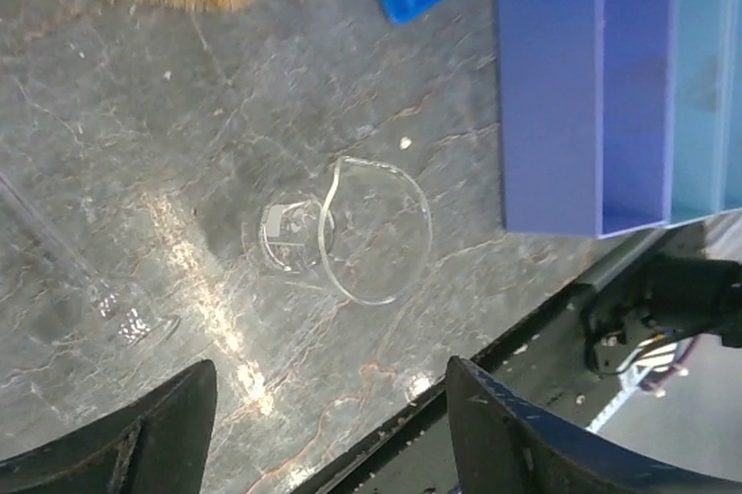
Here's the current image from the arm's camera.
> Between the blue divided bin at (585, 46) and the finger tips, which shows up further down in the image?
the finger tips
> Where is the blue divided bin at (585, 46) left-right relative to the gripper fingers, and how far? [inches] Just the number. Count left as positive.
-5.4
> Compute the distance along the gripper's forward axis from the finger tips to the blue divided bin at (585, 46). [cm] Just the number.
20.8
